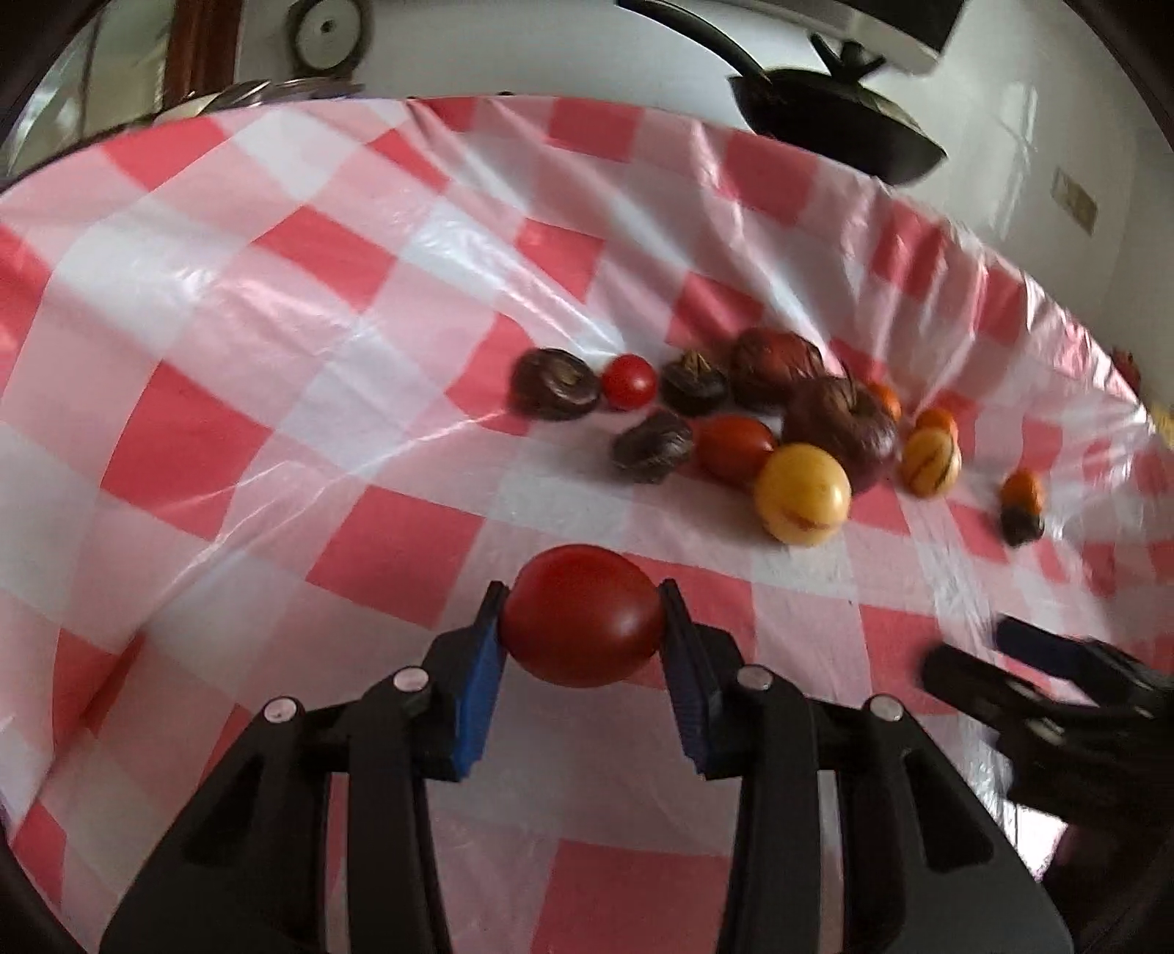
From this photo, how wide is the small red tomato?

Looks like 31 millimetres.

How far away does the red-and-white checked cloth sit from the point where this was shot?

Roughly 112 millimetres.

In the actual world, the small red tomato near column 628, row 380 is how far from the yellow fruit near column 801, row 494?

My estimate is 109 millimetres.

